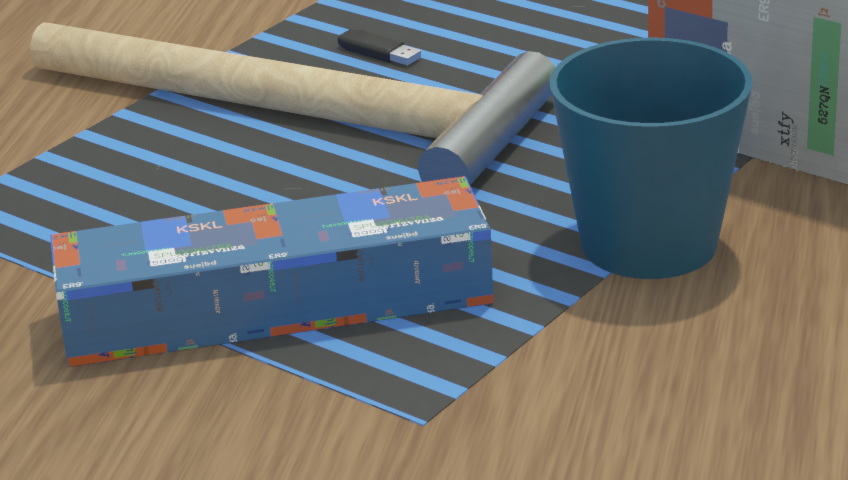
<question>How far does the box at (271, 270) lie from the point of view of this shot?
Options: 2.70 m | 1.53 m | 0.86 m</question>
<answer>0.86 m</answer>
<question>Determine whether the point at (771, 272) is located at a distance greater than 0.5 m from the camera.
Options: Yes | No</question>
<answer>Yes</answer>
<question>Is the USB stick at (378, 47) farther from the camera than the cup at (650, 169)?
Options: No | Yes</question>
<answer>Yes</answer>
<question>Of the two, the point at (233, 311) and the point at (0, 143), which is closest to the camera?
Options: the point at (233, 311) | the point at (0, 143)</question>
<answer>the point at (233, 311)</answer>
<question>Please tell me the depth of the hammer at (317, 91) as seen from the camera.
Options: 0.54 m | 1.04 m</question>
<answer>1.04 m</answer>
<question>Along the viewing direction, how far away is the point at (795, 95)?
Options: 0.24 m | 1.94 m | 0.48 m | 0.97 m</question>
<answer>0.97 m</answer>
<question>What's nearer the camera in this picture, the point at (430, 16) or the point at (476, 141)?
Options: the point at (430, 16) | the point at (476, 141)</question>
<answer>the point at (476, 141)</answer>
